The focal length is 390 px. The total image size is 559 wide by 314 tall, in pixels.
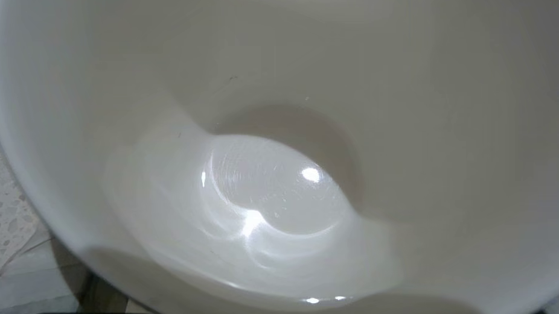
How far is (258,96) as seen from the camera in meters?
0.12

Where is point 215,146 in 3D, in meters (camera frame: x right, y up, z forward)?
(-0.021, 0.004, 0.126)

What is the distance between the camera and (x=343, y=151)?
124mm

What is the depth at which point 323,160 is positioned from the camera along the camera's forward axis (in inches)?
4.98

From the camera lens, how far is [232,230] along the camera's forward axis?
0.384ft

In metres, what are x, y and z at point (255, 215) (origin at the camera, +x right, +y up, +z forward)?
(-0.008, -0.018, 0.121)

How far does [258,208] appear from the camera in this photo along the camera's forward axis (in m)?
0.12

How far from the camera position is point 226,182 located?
0.12 meters

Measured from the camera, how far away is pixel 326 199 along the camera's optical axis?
0.409 feet

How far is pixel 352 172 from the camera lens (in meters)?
0.12

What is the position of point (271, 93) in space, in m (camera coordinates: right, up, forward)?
(-0.003, 0.020, 0.123)

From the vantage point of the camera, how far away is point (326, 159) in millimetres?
126
